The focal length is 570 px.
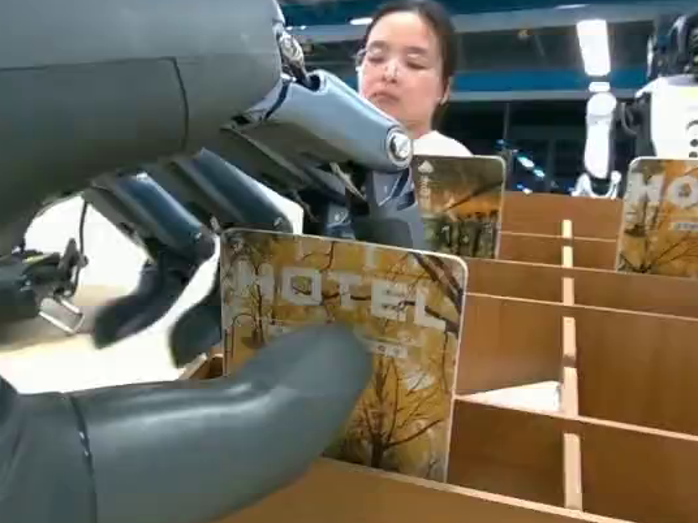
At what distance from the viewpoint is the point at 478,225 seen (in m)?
0.225

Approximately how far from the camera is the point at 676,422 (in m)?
0.184

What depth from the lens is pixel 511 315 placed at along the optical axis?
0.196 meters

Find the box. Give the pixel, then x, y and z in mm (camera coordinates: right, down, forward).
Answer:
[649,368], at (99, 35, 184)

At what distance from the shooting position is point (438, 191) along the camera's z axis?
225 mm

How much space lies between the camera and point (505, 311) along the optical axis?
0.644 ft

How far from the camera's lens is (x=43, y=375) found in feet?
1.348

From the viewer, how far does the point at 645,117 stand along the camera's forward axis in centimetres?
204.2
